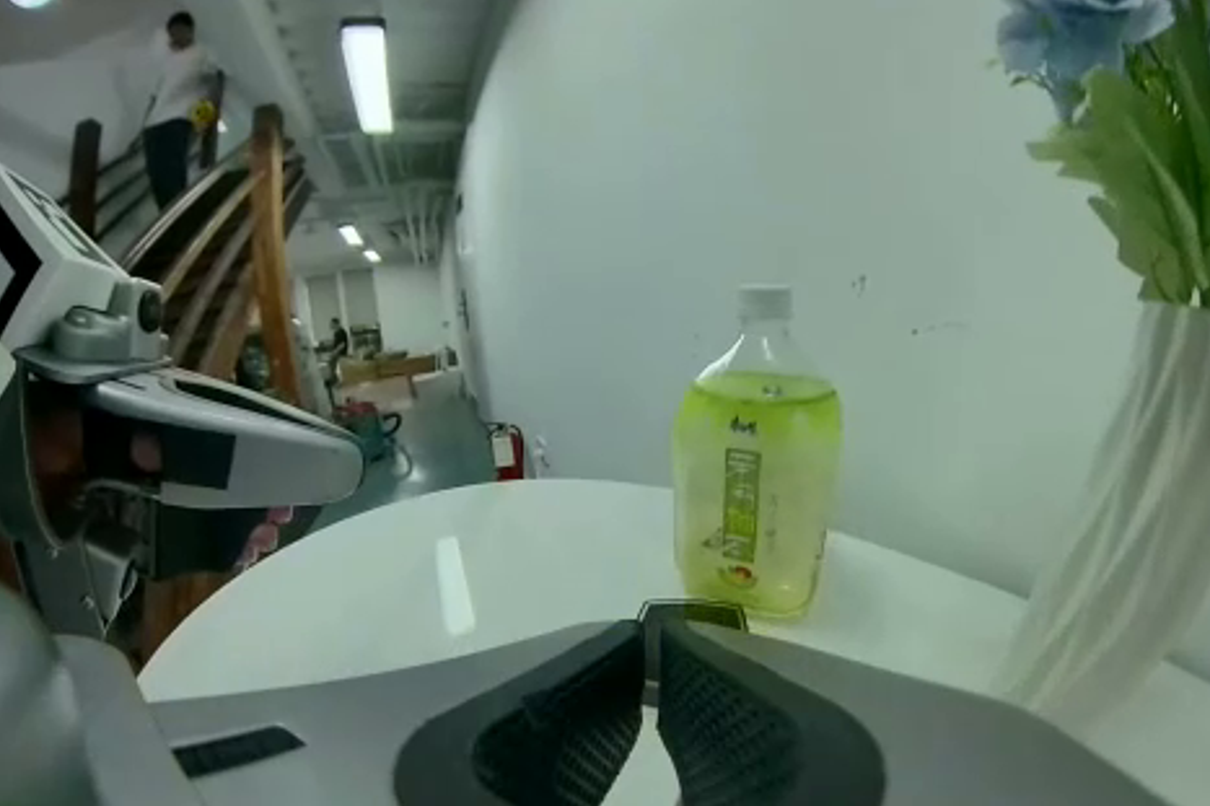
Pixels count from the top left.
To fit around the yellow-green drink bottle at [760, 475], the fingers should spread 9.6 centimetres.
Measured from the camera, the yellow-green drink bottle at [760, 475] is 20.4 centimetres away.
